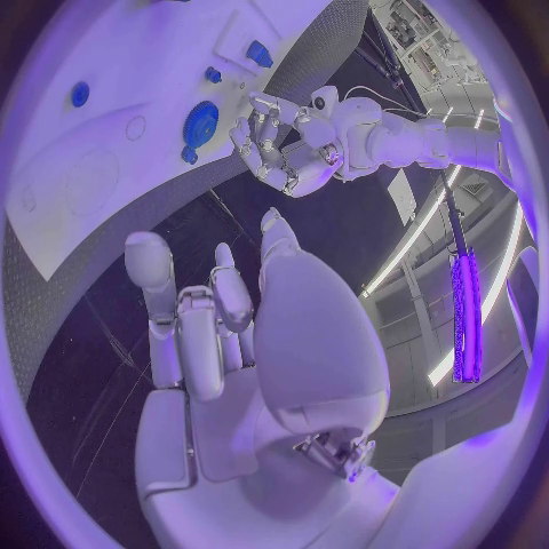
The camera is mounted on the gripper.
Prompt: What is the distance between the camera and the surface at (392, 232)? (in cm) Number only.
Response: 90.3

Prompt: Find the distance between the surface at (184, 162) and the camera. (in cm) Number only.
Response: 21.0

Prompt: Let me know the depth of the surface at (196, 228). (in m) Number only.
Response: 0.784

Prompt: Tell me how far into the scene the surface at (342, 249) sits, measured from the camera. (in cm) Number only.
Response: 98.9

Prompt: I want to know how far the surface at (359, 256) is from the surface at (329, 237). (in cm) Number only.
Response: 26.2

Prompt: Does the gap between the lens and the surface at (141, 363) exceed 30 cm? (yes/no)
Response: Yes

